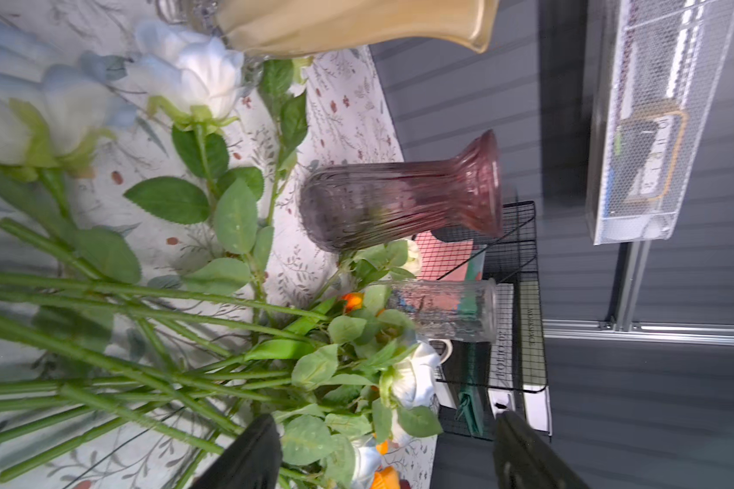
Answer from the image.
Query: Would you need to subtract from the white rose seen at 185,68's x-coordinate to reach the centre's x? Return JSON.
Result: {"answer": "no"}
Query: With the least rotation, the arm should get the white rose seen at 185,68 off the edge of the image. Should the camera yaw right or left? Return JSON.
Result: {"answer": "right"}
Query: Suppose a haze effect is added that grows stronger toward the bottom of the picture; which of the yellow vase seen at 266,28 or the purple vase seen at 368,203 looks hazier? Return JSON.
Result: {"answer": "the purple vase"}
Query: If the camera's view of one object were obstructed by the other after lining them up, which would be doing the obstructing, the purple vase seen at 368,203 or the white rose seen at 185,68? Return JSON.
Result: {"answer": "the white rose"}
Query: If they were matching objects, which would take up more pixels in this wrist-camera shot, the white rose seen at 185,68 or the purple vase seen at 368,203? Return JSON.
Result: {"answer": "the white rose"}
